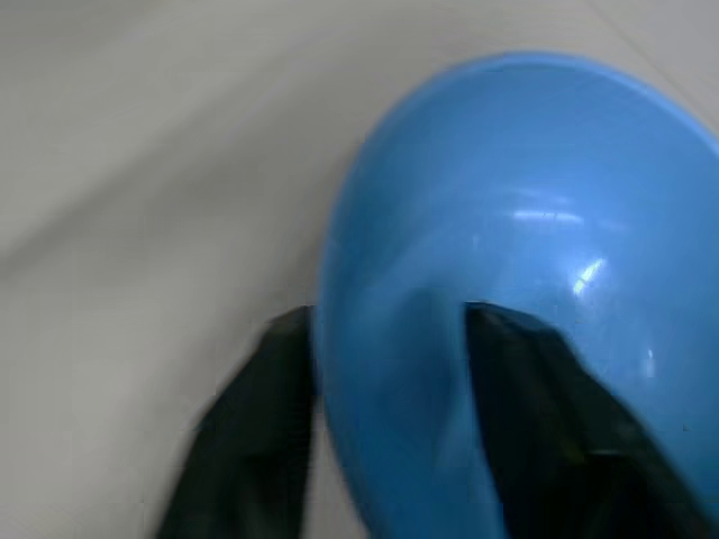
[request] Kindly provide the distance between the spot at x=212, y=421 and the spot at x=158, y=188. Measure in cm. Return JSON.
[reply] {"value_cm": 8.7}
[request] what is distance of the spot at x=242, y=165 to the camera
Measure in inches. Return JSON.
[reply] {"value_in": 5.4}
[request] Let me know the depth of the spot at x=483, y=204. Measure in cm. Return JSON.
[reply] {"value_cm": 12.2}
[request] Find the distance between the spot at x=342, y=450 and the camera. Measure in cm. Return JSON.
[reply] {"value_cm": 7.9}
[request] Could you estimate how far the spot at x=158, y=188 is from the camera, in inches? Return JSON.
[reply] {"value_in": 5.1}
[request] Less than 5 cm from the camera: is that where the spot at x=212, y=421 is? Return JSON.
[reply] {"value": false}
